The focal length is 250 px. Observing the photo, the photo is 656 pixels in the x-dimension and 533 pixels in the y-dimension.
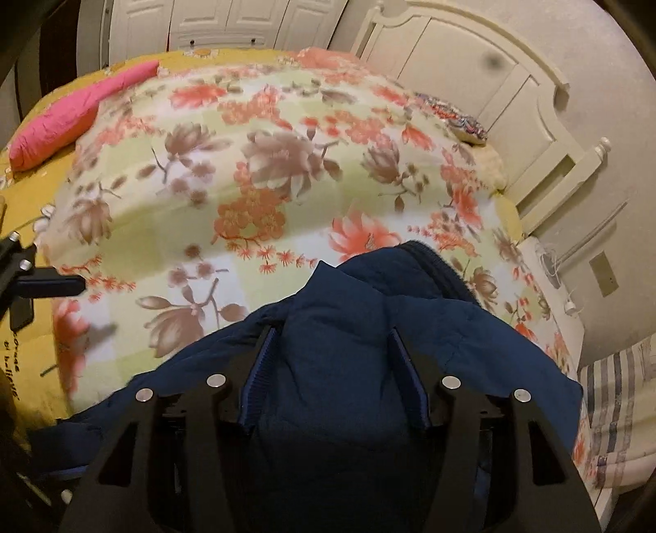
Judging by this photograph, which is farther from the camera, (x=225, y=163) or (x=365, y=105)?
(x=365, y=105)

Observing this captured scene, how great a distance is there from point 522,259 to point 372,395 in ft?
1.30

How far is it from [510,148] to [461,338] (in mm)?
1074

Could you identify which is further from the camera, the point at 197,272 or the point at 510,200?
the point at 510,200

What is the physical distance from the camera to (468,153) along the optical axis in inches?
14.49

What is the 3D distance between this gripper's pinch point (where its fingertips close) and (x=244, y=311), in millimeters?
76

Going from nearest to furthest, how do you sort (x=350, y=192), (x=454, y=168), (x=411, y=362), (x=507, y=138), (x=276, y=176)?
(x=411, y=362)
(x=276, y=176)
(x=350, y=192)
(x=454, y=168)
(x=507, y=138)

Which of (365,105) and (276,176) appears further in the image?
(365,105)

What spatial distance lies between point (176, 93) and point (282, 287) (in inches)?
10.95

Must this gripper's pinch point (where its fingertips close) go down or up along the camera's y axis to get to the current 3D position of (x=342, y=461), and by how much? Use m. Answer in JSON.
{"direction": "down", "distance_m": 0.038}

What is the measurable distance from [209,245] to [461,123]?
34.54 inches

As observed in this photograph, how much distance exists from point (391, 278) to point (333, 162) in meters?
0.14

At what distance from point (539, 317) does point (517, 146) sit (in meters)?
0.86

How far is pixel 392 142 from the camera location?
0.919 ft

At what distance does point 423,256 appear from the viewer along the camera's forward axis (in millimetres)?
170

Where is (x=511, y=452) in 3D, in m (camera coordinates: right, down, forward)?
(0.050, 0.050, 0.042)

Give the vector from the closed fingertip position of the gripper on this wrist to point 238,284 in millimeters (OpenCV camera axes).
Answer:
(-69, -26, 50)

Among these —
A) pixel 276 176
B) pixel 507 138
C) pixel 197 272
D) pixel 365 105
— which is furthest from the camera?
pixel 507 138

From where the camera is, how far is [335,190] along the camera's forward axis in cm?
24.0

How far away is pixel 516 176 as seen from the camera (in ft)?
2.57

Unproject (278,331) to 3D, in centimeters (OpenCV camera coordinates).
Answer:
(-2.5, 2.9, 11.7)

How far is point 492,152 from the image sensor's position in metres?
0.77

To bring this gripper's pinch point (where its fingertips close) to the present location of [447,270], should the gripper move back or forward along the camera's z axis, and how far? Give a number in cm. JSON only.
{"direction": "forward", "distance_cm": 3.5}

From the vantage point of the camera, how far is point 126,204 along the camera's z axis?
15.2 cm

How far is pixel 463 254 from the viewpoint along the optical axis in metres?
0.28

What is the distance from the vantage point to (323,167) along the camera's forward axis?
0.764 feet

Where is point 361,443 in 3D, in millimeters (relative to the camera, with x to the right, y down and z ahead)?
(13, 69, 83)
